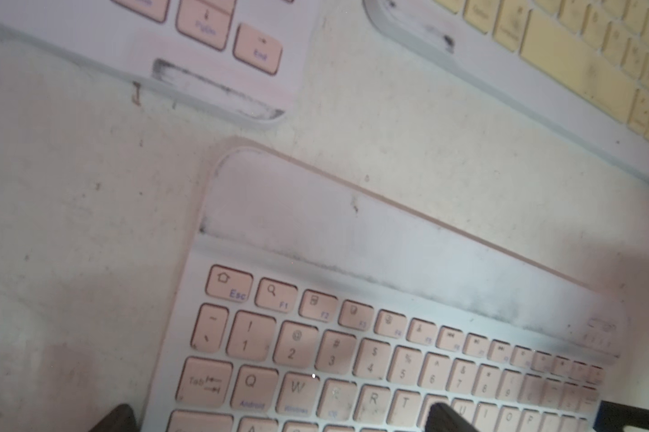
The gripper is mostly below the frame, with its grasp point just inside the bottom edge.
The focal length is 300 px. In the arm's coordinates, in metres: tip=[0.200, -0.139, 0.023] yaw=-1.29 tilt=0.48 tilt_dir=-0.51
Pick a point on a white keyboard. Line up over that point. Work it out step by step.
White keyboard: pixel (210, 45)
Going straight down, the gripper lands at: (266, 397)
Error right in the image ≈ -0.015 m
Error up in the image ≈ 0.106 m
Image right, in the arm's axes = (cos(yaw), sin(yaw)) = (cos(-1.29), sin(-1.29)) = (0.277, -0.961)
Image up, in the arm's axes = (-sin(yaw), cos(yaw)) = (0.961, 0.277)
Move = error right × image right + error up × image up = -0.015 × (0.277, -0.961) + 0.106 × (0.961, 0.277) = (0.098, 0.044) m
Goal = tip + move = (0.200, -0.139) + (0.098, 0.044) = (0.298, -0.095) m
Length of the move = √(0.098² + 0.044²) = 0.107 m
Already lined up (within 0.02 m)? 0.107 ≥ 0.02, so no
